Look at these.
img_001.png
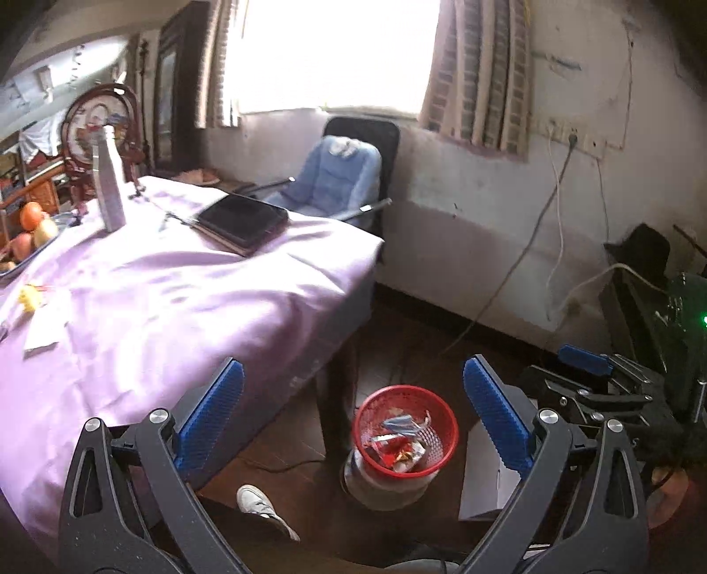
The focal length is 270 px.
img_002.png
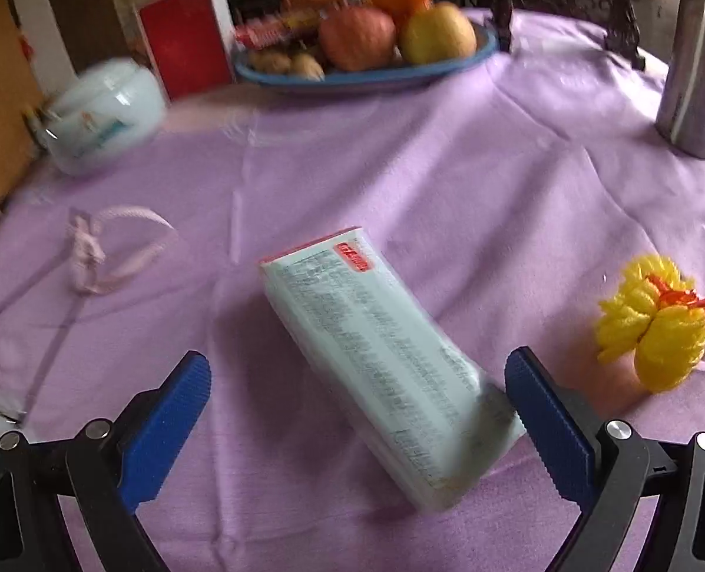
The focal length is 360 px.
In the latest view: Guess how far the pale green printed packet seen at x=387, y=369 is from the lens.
11.1 cm
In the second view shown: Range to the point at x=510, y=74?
30.2 cm
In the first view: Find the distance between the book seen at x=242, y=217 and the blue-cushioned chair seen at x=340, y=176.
67.6 cm
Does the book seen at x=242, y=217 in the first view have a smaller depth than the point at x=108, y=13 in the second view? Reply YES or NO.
YES
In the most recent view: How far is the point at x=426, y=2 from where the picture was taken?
27.3 cm
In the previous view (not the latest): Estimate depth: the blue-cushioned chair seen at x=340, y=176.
94.6 cm
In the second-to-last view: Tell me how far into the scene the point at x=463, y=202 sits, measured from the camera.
93.1 cm
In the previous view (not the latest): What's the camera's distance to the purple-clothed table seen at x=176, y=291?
24.4 cm
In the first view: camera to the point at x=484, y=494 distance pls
51.9 cm
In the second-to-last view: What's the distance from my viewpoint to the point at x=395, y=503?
55.9 cm
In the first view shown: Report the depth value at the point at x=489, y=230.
92.3 cm
